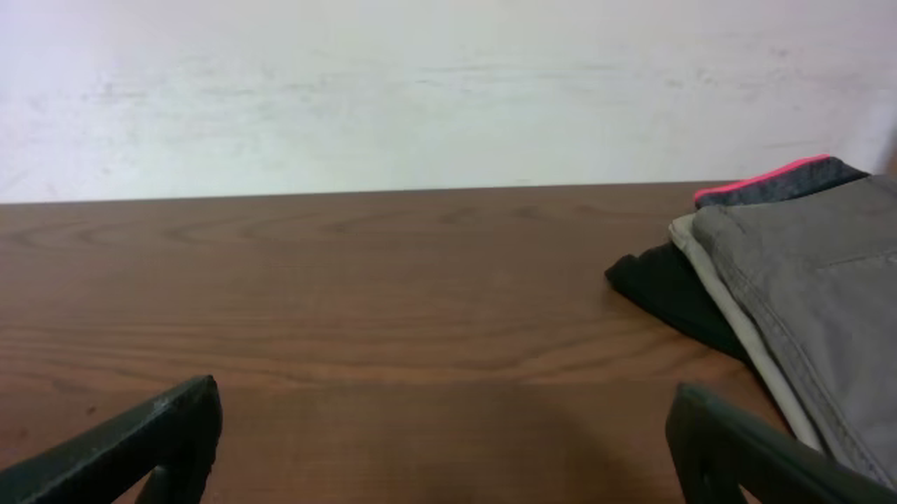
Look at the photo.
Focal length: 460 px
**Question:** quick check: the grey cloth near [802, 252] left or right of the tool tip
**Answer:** right

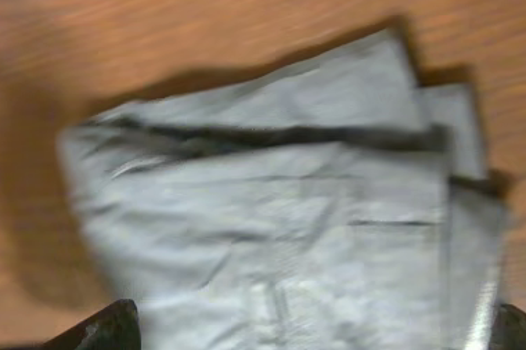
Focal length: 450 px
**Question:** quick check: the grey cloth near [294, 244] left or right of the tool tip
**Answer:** left

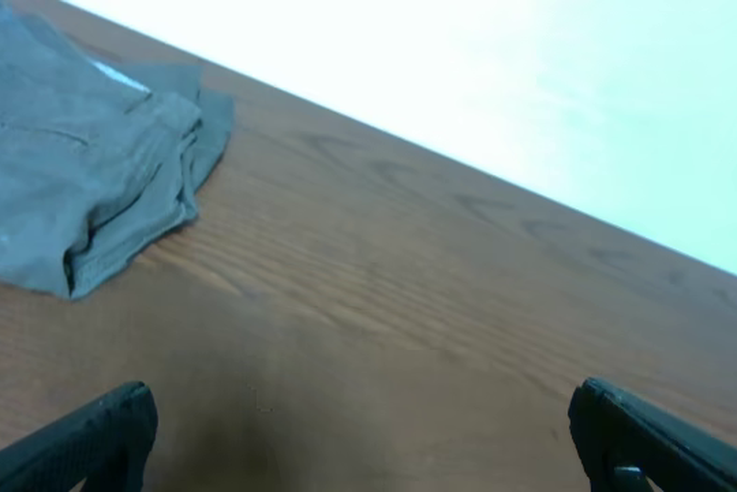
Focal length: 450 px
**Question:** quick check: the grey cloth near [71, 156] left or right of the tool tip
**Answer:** left

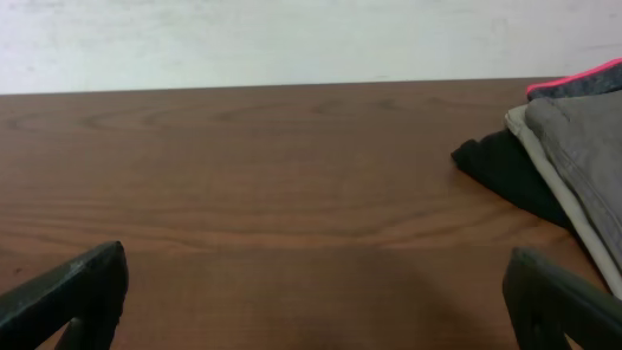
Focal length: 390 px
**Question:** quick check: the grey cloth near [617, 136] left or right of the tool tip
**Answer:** right

